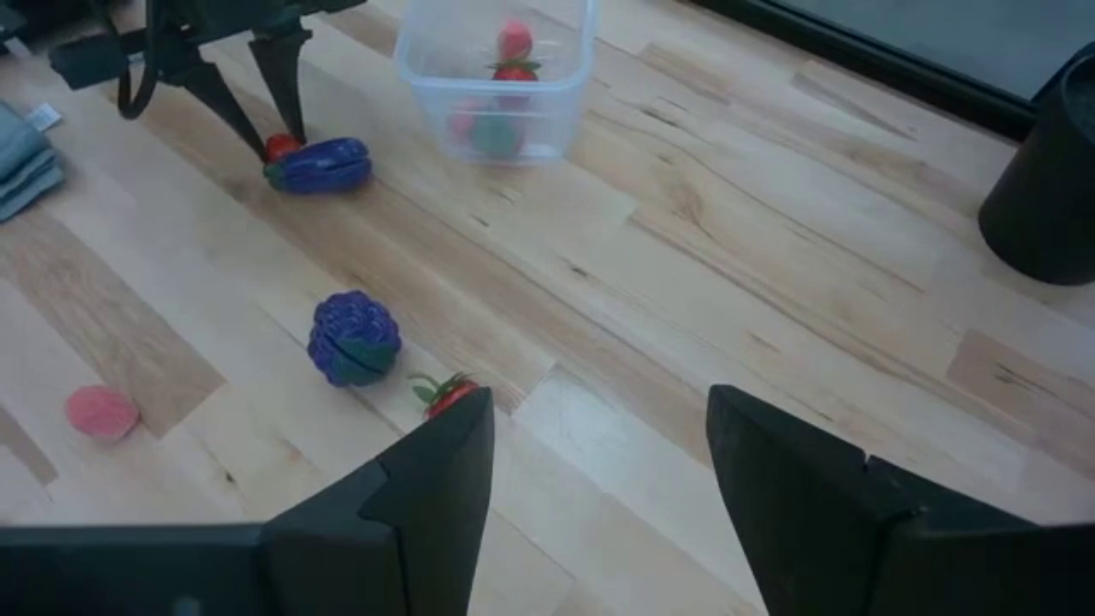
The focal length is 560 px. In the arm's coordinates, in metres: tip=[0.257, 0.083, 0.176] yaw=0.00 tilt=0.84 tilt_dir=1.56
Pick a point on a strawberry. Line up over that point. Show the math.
Strawberry: pixel (428, 394)
Going straight down, the gripper lands at: (565, 527)
Gap right in the image ≈ -0.077 m
Gap up in the image ≈ 0.068 m
Image right, in the arm's axes = (cos(yaw), sin(yaw)) = (cos(0.00), sin(0.00)) = (1.000, 0.000)
Image up, in the arm's axes = (-sin(yaw), cos(yaw)) = (0.000, 1.000)
Move = gap right × image right + gap up × image up = -0.077 × (1.000, 0.000) + 0.068 × (0.000, 1.000) = (-0.077, 0.068) m
Target = tip + move = (0.257, 0.083) + (-0.077, 0.068) = (0.180, 0.151) m
Distance to move = √((-0.077)² + 0.068²) = 0.103 m
Lined up to begin with (within 0.02 m)? 0.103 ≥ 0.02, so no
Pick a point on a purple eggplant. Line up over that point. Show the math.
Purple eggplant: pixel (325, 168)
Going straight down, the gripper lands at: (565, 527)
Gap right in the image ≈ -0.165 m
Gap up in the image ≈ 0.229 m
Image right, in the arm's axes = (cos(yaw), sin(yaw)) = (cos(0.00), sin(0.00)) = (1.000, 0.000)
Image up, in the arm's axes = (-sin(yaw), cos(yaw)) = (0.000, 1.000)
Move = gap right × image right + gap up × image up = -0.165 × (1.000, 0.000) + 0.229 × (0.000, 1.000) = (-0.165, 0.229) m
Target = tip + move = (0.257, 0.083) + (-0.165, 0.229) = (0.092, 0.312) m
Distance to move = √((-0.165)² + 0.229²) = 0.282 m
Lined up to begin with (within 0.02 m)? 0.282 ≥ 0.02, so no
